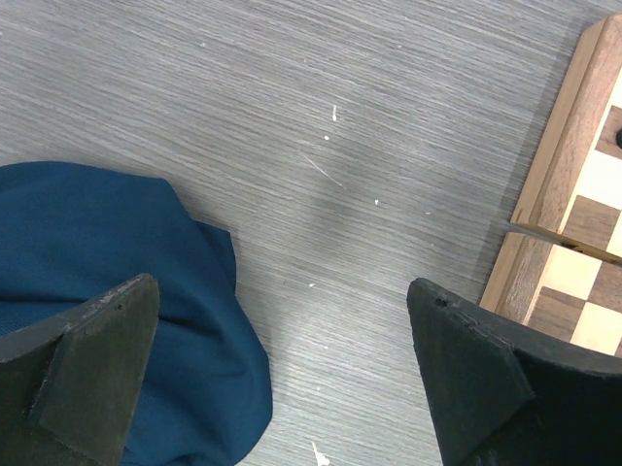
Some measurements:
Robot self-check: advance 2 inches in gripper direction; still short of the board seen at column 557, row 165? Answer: Yes
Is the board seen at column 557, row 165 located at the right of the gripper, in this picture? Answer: Yes
